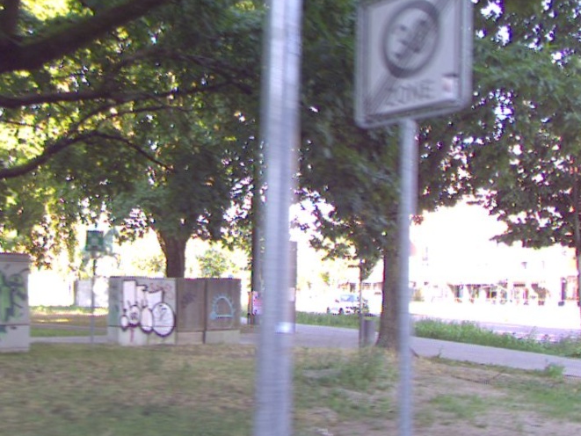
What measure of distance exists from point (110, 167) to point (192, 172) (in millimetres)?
2193

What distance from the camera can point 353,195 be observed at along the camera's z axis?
31.1 ft

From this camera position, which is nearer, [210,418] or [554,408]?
[210,418]

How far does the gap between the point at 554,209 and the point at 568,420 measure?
1497 centimetres

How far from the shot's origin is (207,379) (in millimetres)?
11283

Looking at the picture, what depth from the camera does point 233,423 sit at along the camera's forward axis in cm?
855

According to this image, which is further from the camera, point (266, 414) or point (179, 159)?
point (179, 159)

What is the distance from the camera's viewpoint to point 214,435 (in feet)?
26.0

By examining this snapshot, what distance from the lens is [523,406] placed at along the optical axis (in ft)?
36.7

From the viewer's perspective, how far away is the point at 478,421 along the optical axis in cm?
975

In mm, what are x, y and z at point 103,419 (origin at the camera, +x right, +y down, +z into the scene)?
(-1812, 1887, 8228)

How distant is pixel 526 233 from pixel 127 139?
1364 cm

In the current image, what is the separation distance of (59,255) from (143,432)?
28.5 m

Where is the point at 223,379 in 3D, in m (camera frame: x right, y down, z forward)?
(-0.88, 2.03, 11.33)

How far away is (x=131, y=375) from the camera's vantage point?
11217mm

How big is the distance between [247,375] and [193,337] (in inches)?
269

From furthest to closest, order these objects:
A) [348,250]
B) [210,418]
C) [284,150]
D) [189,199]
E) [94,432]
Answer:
[348,250] > [189,199] > [210,418] > [94,432] > [284,150]

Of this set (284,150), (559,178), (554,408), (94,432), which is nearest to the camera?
(284,150)

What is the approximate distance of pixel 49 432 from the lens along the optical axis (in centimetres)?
747

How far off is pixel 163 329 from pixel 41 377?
7.42 meters

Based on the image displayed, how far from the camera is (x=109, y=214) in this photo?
23.1 meters

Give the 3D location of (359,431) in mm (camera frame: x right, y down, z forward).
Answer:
(661, 2040, 8824)
